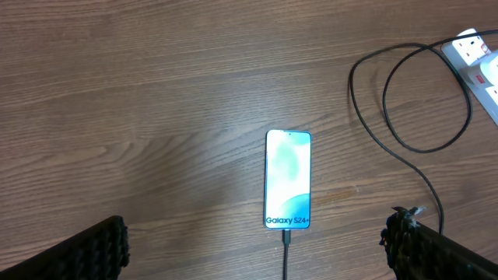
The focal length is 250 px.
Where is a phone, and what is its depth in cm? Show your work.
Position in the image: (288, 182)
Edges: (287, 228), (288, 131)
Size in pixels = sqrt((288 - 287)^2 + (228 - 131)^2) = 97 px
True size: about 15.7 cm
Distance = focal length * true size / size in pixels = 250 * 15.7 / 97 = 40.5 cm
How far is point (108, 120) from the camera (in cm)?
38.9
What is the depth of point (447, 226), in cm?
45.3
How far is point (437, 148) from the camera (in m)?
0.462
